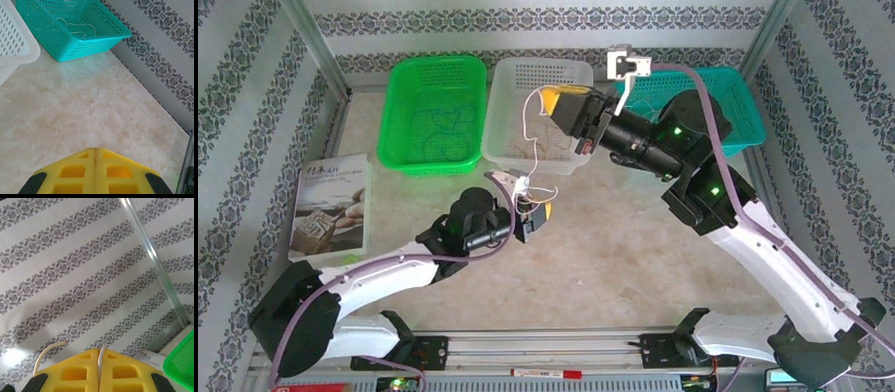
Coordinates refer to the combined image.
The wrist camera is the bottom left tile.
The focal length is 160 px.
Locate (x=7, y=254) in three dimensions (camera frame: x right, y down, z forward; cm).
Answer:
(-35.0, -15.7, 61.5)

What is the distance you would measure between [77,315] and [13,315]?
264 millimetres

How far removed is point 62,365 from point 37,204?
728 millimetres

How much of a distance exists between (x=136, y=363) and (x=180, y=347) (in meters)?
0.659

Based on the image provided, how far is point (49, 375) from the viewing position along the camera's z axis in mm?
62

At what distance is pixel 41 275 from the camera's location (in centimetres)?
66.2

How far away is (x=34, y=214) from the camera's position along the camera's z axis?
637 mm

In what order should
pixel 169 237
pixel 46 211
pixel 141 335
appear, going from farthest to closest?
1. pixel 141 335
2. pixel 169 237
3. pixel 46 211

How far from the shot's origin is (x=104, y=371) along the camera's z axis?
0.066 meters

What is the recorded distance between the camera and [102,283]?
29.58 inches

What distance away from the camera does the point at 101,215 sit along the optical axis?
2.398 feet

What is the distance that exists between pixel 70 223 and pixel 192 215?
1.551 feet

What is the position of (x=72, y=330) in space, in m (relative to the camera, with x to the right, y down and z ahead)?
(-0.109, 0.160, 0.718)

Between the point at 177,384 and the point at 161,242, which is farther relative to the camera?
the point at 161,242

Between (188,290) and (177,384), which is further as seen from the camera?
(188,290)

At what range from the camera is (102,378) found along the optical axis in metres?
0.062

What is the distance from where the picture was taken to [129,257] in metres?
0.790

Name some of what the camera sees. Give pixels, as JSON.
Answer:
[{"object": "white strand", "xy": [44, 351]}]
